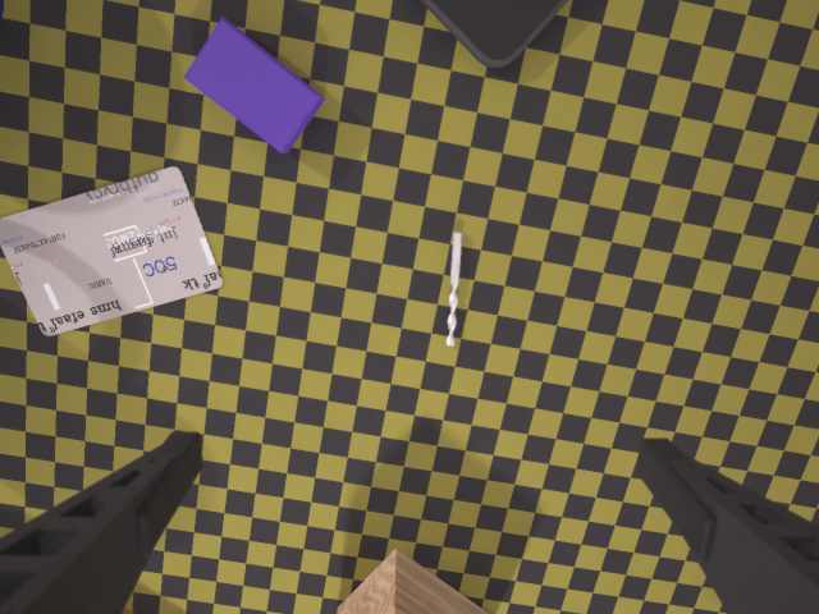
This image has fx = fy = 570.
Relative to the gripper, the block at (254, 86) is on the left.
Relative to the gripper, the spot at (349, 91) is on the left.
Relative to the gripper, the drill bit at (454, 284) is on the right.
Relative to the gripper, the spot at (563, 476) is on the right.
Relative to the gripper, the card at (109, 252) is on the left.
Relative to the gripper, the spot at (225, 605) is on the left.
